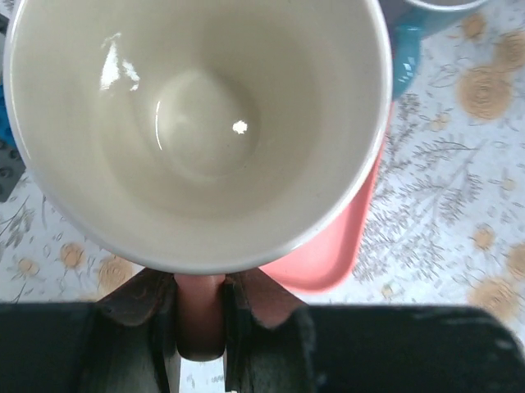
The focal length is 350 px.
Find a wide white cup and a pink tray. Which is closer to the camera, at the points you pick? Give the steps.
Wide white cup: at (199, 106), depth ≈ 13.5 cm
Pink tray: at (313, 269), depth ≈ 28.3 cm
Depths: 13.5 < 28.3
Answer: wide white cup
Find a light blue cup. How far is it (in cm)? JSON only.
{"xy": [417, 18], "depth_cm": 18.7}
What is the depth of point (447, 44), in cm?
28.4
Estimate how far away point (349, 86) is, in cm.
8.2
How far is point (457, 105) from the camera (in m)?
0.284
